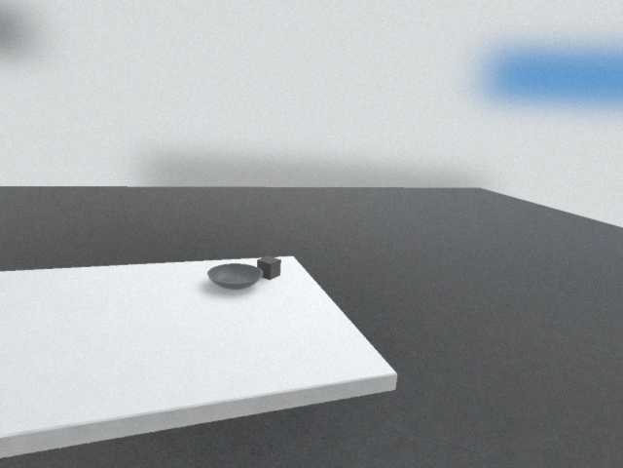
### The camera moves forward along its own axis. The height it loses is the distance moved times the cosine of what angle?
~74 deg.

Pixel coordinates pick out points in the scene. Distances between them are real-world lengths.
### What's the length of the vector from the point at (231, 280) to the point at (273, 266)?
~9.2 cm.

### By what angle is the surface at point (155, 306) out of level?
~0 deg.

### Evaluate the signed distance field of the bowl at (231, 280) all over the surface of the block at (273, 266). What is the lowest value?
~1.0 cm.

